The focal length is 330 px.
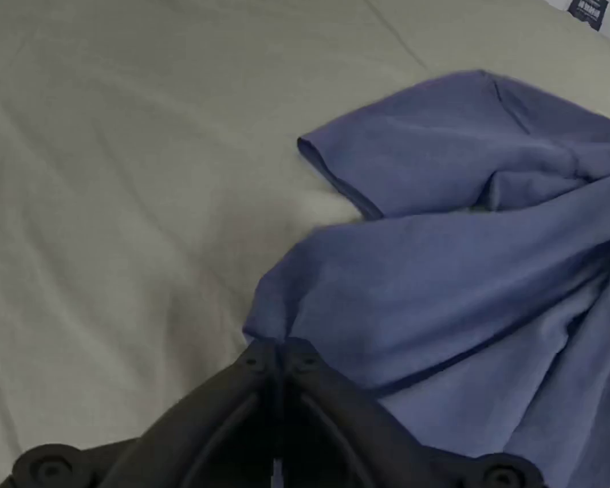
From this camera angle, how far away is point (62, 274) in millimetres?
145

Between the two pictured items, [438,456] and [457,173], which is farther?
[457,173]

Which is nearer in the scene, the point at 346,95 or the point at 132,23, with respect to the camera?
the point at 346,95

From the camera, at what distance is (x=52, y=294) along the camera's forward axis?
0.458 ft

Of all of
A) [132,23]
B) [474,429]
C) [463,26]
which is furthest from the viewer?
[463,26]

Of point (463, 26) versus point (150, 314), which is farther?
point (463, 26)

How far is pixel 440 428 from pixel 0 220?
0.276 meters

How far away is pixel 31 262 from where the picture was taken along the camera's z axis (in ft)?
0.473

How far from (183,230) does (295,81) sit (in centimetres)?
14.6

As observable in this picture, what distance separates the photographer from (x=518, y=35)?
36.0 cm

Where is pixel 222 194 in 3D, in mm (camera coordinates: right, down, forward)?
(-46, -28, 177)

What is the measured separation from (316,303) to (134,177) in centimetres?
13.1

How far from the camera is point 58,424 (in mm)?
113

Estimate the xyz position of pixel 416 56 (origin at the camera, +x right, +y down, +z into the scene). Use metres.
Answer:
(0.112, -0.179, 0.268)

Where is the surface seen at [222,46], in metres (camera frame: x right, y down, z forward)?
(-0.071, -0.172, 0.242)

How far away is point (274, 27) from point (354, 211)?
213 mm

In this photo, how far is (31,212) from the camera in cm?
15.7

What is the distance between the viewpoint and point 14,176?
0.542ft

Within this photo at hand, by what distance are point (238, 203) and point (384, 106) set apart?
128 mm

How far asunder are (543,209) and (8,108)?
0.438 metres

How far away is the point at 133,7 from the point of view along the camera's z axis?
0.899 ft

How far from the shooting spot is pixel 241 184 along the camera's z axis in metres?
0.181

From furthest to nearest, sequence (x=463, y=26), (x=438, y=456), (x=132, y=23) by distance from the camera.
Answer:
1. (x=463, y=26)
2. (x=132, y=23)
3. (x=438, y=456)
